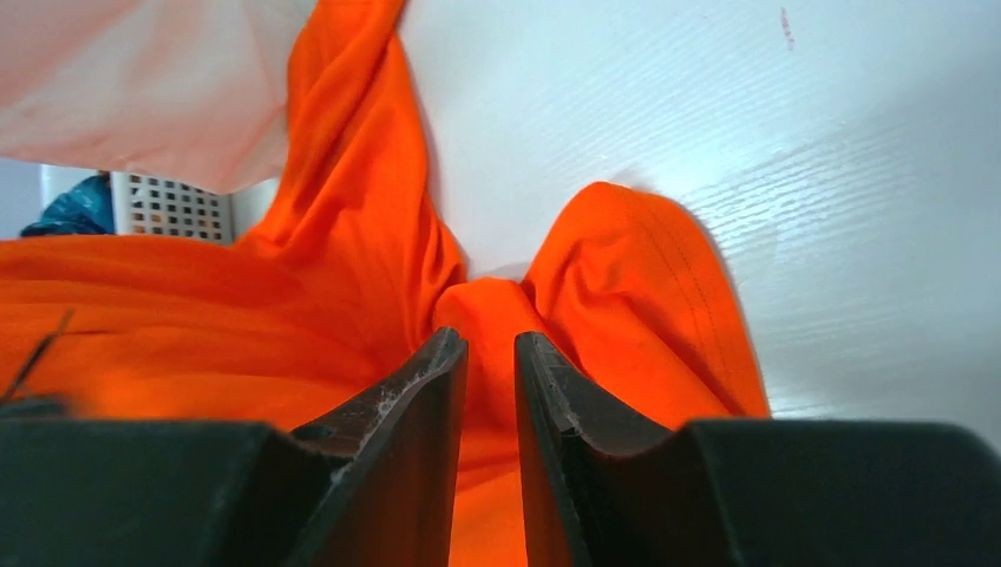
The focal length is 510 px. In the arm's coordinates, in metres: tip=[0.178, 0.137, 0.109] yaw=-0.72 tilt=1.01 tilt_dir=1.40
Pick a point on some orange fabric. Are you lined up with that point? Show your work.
Orange fabric: pixel (355, 289)
Spot straight below the gripper: (623, 314)
Offset right in the picture: about -0.199 m
Offset up in the picture: about -0.002 m
Picture right, in the arm's axes = (cos(yaw), sin(yaw)) = (cos(-0.72), sin(-0.72)) = (0.752, -0.659)
Picture up, in the arm's axes = (-sin(yaw), cos(yaw)) = (0.659, 0.752)
Move = offset right * picture right + offset up * picture up = -0.199 * (0.752, -0.659) + (-0.002) * (0.659, 0.752) = (-0.151, 0.130) m
Goal = tip + move = (0.178, 0.137) + (-0.151, 0.130) = (0.027, 0.267) m
Distance to move = sqrt((-0.151)^2 + 0.130^2) = 0.199 m
Lined up (within 0.02 m)? 0.199 >= 0.02, so no
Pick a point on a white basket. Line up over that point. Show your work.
White basket: pixel (164, 207)
Spot straight below the gripper: (623, 314)
Offset right in the picture: about -0.392 m
Offset up in the picture: about 0.060 m
Picture right, in the arm's axes = (cos(yaw), sin(yaw)) = (cos(-0.72), sin(-0.72)) = (0.752, -0.659)
Picture up, in the arm's axes = (-sin(yaw), cos(yaw)) = (0.659, 0.752)
Move = offset right * picture right + offset up * picture up = -0.392 * (0.752, -0.659) + 0.060 * (0.659, 0.752) = (-0.255, 0.303) m
Goal = tip + move = (0.178, 0.137) + (-0.255, 0.303) = (-0.077, 0.440) m
Distance to move = sqrt((-0.255)^2 + 0.303^2) = 0.396 m
Already lined up (within 0.02 m)? 0.396 >= 0.02, so no
